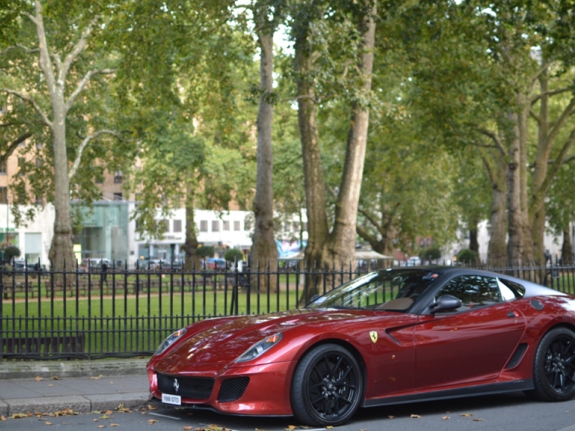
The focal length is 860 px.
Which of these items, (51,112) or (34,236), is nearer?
(51,112)

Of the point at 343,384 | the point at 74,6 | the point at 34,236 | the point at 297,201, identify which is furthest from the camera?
the point at 34,236

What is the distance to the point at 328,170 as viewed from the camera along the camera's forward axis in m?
48.1

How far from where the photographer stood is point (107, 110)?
139ft

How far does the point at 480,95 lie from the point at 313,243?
30.7 feet

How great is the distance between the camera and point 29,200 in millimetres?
45849

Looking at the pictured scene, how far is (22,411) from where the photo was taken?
8.19 m

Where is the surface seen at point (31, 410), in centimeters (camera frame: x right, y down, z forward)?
(-245, 186, 822)

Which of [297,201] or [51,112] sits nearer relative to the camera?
[51,112]

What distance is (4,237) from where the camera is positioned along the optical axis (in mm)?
66650

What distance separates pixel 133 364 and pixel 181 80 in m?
26.3

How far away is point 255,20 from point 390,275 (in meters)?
14.3

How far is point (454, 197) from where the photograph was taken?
193 feet

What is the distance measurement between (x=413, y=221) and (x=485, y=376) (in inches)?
1892

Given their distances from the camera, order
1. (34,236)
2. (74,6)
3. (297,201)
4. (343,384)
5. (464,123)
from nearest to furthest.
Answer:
(343,384) → (74,6) → (464,123) → (297,201) → (34,236)

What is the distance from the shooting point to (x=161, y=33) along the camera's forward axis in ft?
92.5

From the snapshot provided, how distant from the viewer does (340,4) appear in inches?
776

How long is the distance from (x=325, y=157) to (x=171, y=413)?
39.4 meters

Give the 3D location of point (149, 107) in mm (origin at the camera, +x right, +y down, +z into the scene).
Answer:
(-5471, -4307, 34231)

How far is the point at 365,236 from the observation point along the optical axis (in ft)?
191

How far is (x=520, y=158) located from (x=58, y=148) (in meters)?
19.8

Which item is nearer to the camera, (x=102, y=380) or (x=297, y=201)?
(x=102, y=380)

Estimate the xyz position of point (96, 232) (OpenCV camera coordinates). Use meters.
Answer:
(-15.43, 1.34, 69.46)
